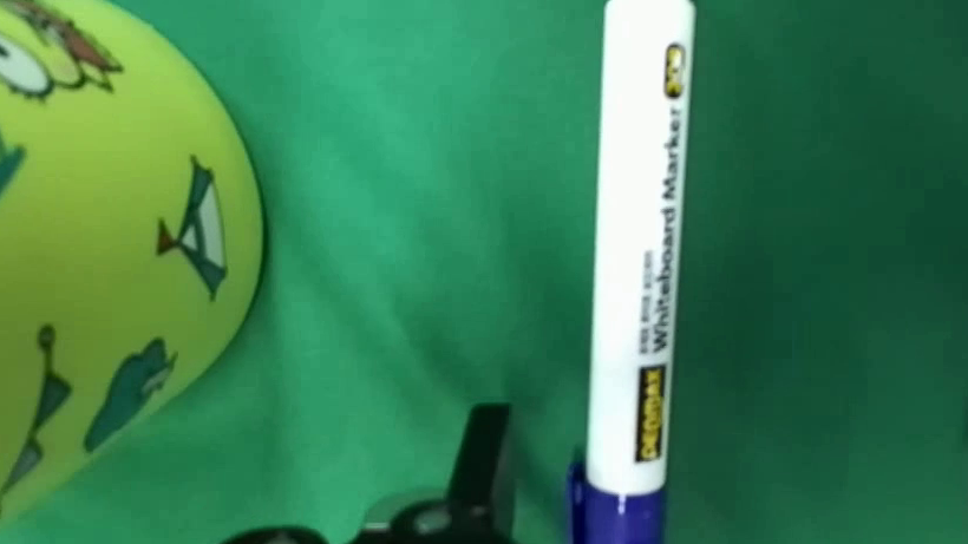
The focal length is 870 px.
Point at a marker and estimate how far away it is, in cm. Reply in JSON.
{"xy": [617, 482], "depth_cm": 16.9}
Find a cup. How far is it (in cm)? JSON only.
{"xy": [46, 216], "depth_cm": 10.7}
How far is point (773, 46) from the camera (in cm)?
15.5
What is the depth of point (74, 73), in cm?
12.3
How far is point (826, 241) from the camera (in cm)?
16.5
